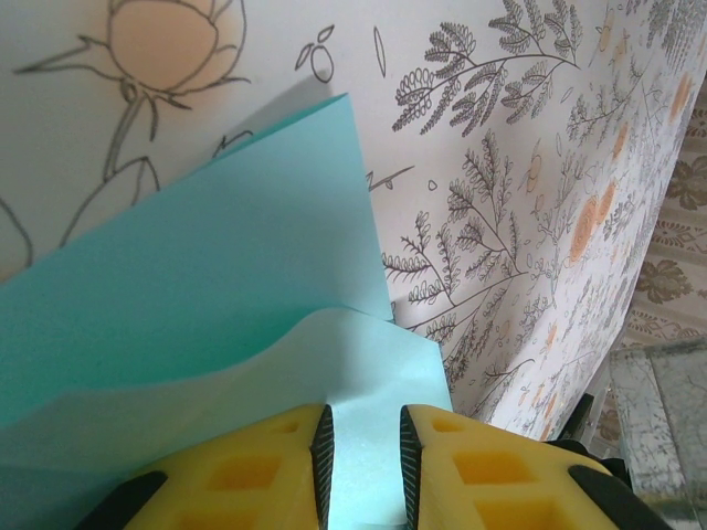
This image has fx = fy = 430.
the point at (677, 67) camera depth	31.1 cm
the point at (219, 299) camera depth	6.7 cm
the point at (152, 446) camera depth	6.6 cm
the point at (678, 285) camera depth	57.8 cm
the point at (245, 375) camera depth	7.6 cm
